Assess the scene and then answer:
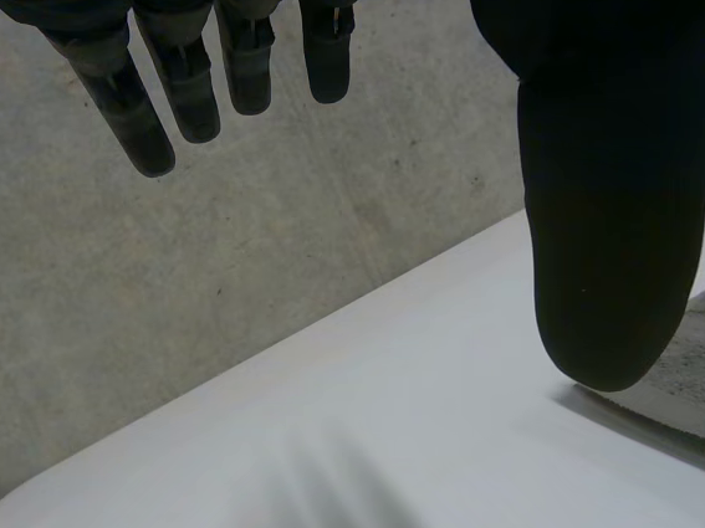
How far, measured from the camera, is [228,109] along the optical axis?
2.091 ft

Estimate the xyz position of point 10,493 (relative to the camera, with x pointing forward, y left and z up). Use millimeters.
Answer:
(568, 414, -279)

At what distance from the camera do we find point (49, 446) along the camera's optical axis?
590 mm

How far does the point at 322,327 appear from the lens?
66.5cm

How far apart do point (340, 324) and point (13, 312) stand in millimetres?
399

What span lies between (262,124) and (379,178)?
7.12 inches

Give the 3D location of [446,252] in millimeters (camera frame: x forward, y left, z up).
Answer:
(740, -142, 16)

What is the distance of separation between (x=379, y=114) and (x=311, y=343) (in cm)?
34.1

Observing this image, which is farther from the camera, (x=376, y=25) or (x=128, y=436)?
(x=376, y=25)

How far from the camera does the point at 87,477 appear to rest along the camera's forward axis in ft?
1.68

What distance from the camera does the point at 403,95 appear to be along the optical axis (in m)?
0.72

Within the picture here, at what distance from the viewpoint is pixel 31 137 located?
1.860ft

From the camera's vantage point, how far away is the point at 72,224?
586 mm

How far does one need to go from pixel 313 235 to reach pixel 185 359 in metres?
0.24

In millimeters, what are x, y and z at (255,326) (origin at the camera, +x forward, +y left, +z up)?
(667, 133, -86)

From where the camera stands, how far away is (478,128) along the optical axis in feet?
2.51

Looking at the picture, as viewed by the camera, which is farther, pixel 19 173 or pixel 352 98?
pixel 352 98

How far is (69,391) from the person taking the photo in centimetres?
59.5

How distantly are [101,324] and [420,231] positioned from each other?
459mm

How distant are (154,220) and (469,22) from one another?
0.55 metres

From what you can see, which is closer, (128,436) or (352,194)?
(128,436)
